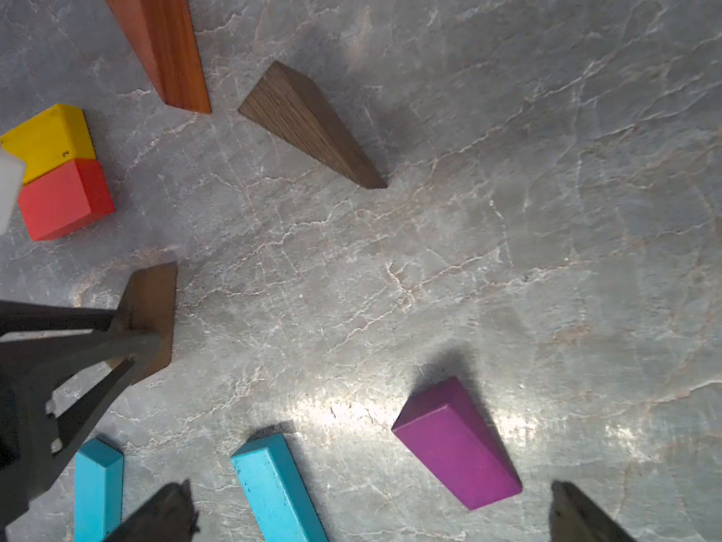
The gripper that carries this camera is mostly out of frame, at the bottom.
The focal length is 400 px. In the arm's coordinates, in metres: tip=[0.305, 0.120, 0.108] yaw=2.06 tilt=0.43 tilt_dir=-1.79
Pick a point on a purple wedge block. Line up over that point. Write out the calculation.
Purple wedge block: pixel (441, 429)
Going straight down, the gripper lands at: (435, 360)
Offset right in the image ≈ 0.008 m
Offset up in the image ≈ -0.020 m
Image right, in the arm's axes = (cos(yaw), sin(yaw)) = (cos(2.06), sin(2.06)) = (-0.470, 0.883)
Image up, in the arm's axes = (-sin(yaw), cos(yaw)) = (-0.883, -0.470)
Move = offset right × image right + offset up × image up = 0.008 × (-0.470, 0.883) + (-0.020) × (-0.883, -0.470) = (0.014, 0.016) m
Goal = tip + move = (0.305, 0.120) + (0.014, 0.016) = (0.319, 0.136) m
Length of the move = √(0.014² + 0.016²) = 0.021 m
Already lined up (within 0.02 m)? 0.021 ≥ 0.02, so no
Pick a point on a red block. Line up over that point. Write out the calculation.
Red block: pixel (63, 200)
Going straight down, the gripper lands at: (435, 360)
Offset right in the image ≈ -0.213 m
Offset up in the image ≈ 0.069 m
Image right, in the arm's axes = (cos(yaw), sin(yaw)) = (cos(2.06), sin(2.06)) = (-0.470, 0.883)
Image up, in the arm's axes = (-sin(yaw), cos(yaw)) = (-0.883, -0.470)
Move = offset right × image right + offset up × image up = -0.213 × (-0.470, 0.883) + 0.069 × (-0.883, -0.470) = (0.039, -0.221) m
Goal = tip + move = (0.305, 0.120) + (0.039, -0.221) = (0.344, -0.101) m
Length of the move = √(0.039² + (-0.221)²) = 0.224 m
Already lined up (within 0.02 m)? 0.224 ≥ 0.02, so no
